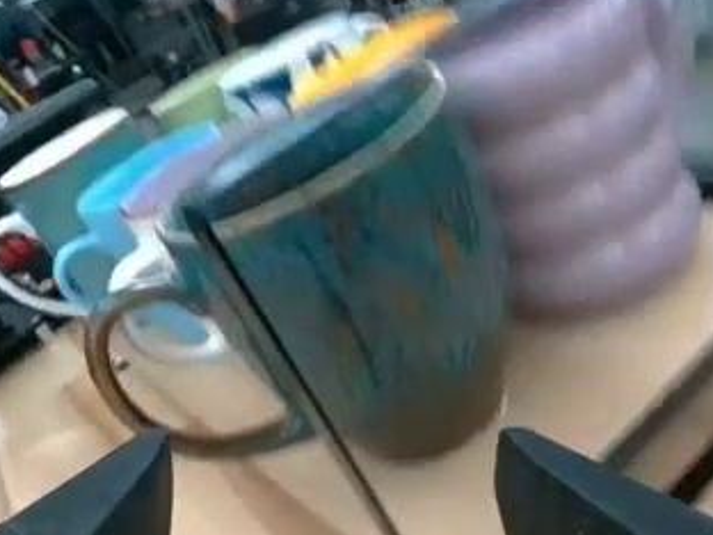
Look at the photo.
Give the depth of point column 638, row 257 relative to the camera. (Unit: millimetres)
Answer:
280 millimetres
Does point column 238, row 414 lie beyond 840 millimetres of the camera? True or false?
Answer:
false
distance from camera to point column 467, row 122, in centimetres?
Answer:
26 centimetres
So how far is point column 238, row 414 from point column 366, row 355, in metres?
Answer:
0.14 metres
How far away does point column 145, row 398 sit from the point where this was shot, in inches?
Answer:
19 inches
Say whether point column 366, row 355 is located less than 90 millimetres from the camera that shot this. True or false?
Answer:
false
